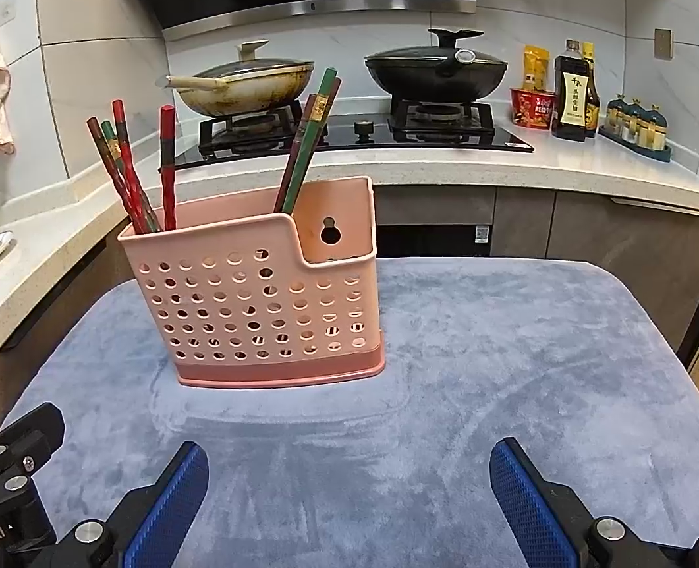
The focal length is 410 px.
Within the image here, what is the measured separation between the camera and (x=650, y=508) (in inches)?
7.24

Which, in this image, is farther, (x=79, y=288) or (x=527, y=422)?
(x=79, y=288)

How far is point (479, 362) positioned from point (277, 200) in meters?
0.20

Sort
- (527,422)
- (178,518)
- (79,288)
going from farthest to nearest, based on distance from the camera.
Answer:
(79,288) > (527,422) > (178,518)

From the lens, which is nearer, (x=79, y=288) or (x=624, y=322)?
(x=624, y=322)

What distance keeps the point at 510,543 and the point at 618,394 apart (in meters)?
0.17

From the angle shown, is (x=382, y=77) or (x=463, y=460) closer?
(x=463, y=460)

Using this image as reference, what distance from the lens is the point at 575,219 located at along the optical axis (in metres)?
0.69

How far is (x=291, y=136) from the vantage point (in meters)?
0.85

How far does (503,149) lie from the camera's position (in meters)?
0.72

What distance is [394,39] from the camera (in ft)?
3.38

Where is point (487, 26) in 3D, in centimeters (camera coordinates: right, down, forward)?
(39.9, -77.9, 98.6)

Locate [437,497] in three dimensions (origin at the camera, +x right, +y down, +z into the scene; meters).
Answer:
(0.055, 0.130, 0.223)

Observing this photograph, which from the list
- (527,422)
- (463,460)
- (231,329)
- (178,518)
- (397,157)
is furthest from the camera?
(397,157)

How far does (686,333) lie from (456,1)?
1.09 metres

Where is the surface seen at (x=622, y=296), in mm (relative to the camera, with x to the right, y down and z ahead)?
(309, 4, 391)

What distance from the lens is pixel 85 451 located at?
0.27 m

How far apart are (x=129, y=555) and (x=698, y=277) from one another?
1.12 metres

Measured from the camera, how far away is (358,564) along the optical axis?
7.48 inches

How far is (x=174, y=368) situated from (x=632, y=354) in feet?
1.41

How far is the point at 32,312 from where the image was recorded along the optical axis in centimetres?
43.0

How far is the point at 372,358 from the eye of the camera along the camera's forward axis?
320 mm

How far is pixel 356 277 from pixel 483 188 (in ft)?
1.59
